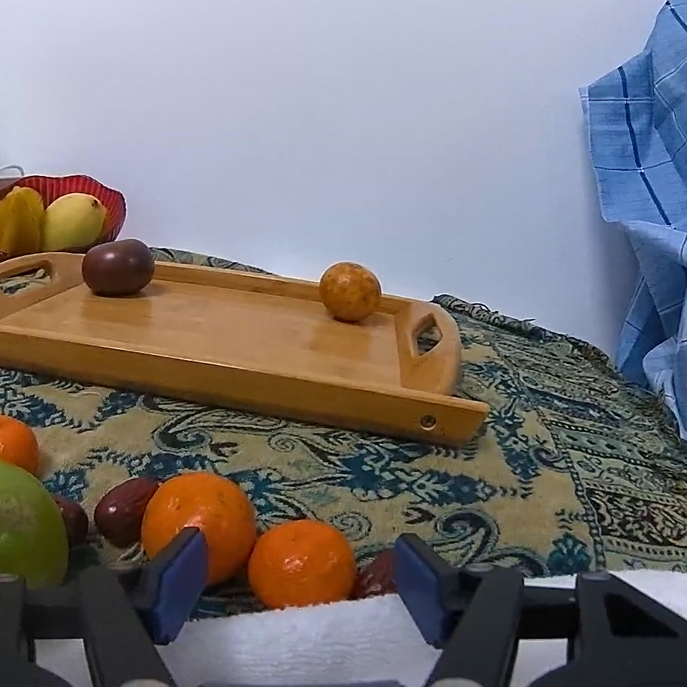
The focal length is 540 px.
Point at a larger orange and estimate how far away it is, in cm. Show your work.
Location: (207, 502)
Edges: (150, 500), (252, 548)
Size in the image = √((252 − 150)² + (548 − 500)²) = 113 px
Physical size ≈ 3.9 cm
Depth = focal length × physical size ÷ size in the image = 540 × 3.9 ÷ 113 = 18.6 cm
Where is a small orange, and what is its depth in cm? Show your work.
Location: (302, 563)
Edges: (248, 570), (353, 555)
Size in the image = √((353 − 248)² + (570 − 555)²) = 106 px
Physical size ≈ 3.5 cm
Depth = focal length × physical size ÷ size in the image = 540 × 3.5 ÷ 106 = 17.8 cm
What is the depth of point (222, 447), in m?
0.257
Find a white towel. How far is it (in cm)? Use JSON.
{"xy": [343, 644], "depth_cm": 14.2}
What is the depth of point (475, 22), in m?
0.601
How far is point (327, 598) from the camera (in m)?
0.166
